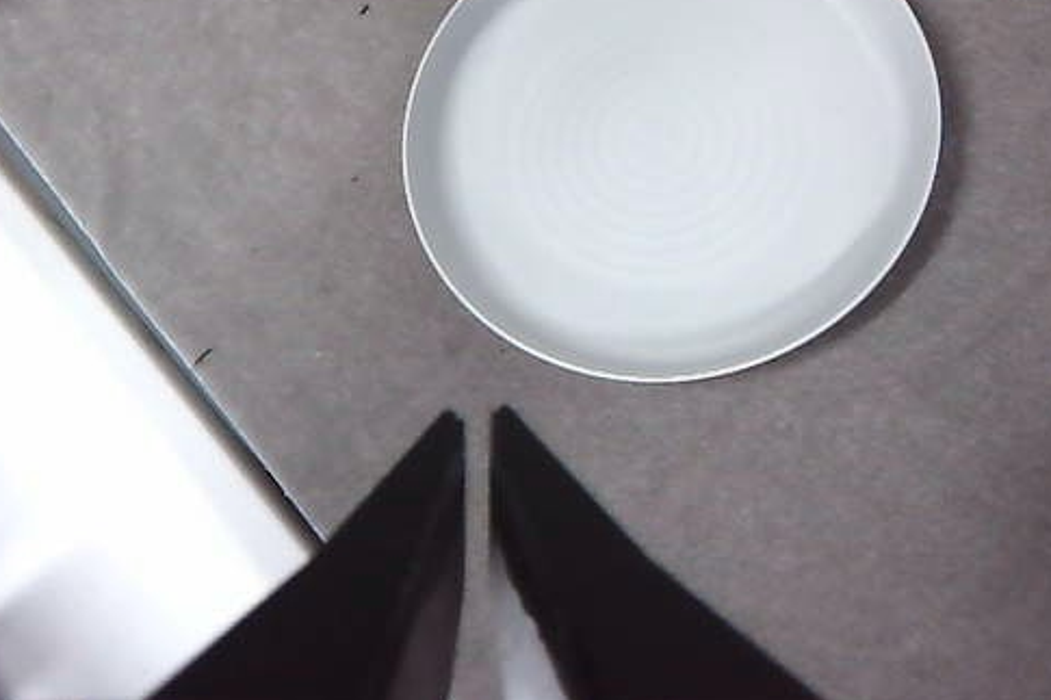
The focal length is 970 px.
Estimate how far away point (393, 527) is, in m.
0.09
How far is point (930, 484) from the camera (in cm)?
29.8
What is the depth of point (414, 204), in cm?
35.9
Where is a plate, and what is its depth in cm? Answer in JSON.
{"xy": [675, 124], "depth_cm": 35.5}
